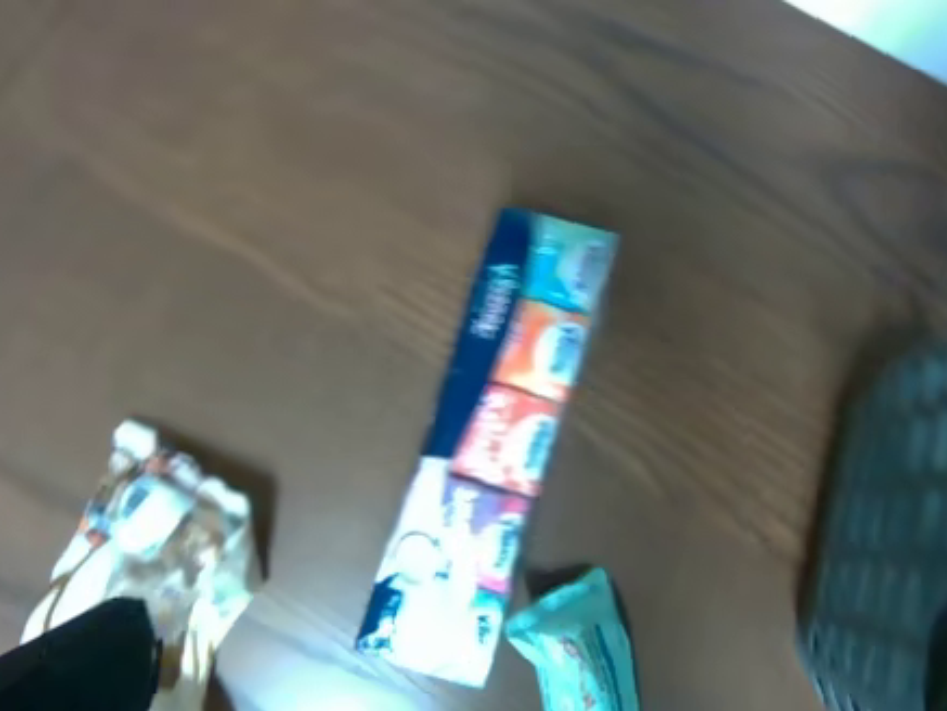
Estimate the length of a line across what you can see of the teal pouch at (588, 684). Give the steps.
Real size ≈ 5.6 cm
Edges: (542, 700), (632, 670)
Size in pixels = √((632 - 542)² + (700 - 670)²) = 95 px
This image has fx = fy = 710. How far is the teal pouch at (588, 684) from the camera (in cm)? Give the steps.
Distance from the camera = focal length · real size / size in pixels = 710 · 5.6 / 95 = 41.9 cm
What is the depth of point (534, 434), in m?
0.392
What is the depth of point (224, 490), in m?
0.417
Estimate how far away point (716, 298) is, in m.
0.471
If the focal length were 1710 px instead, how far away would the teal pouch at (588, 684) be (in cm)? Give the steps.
Distance from the camera = focal length · real size / size in pixels = 1710 · 5.6 / 95 = 100.8 cm
